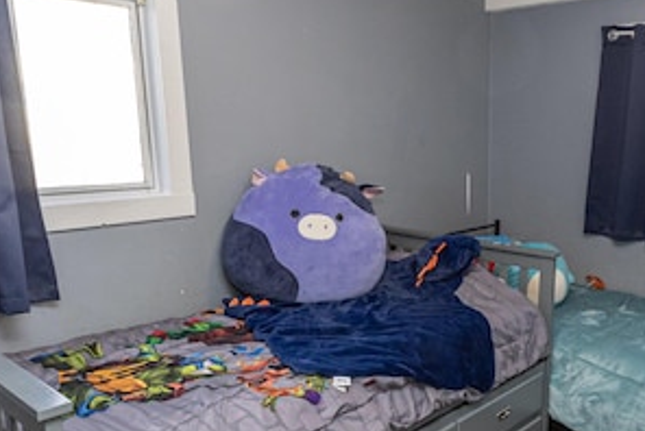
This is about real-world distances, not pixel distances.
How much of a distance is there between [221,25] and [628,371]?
2057 mm

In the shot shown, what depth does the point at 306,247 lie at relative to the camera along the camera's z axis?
2390 millimetres

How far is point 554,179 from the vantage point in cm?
338

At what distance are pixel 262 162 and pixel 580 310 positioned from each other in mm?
1627

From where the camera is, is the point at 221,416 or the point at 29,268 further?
the point at 29,268

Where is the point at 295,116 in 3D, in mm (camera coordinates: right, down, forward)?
(-88, -416, 2725)

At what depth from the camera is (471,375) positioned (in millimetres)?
1959

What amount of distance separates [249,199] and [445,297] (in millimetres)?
861

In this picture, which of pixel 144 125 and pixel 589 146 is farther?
pixel 589 146

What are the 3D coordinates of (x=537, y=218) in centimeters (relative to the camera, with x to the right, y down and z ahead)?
(130, 2, 349)

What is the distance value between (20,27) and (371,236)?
133cm

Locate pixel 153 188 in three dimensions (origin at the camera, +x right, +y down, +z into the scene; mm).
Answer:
(-595, -91, 2452)

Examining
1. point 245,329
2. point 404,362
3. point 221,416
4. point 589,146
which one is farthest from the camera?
point 589,146

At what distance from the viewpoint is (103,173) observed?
239 centimetres

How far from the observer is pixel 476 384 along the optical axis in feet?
6.51

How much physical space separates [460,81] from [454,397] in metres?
2.08

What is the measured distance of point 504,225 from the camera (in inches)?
145

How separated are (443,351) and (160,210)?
1151 mm

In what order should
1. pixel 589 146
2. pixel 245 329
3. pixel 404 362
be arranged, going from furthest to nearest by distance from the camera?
pixel 589 146 → pixel 245 329 → pixel 404 362

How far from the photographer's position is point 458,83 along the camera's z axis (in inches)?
136

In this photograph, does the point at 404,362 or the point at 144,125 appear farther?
the point at 144,125

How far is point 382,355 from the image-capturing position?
1.81 meters

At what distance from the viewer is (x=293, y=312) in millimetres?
2254
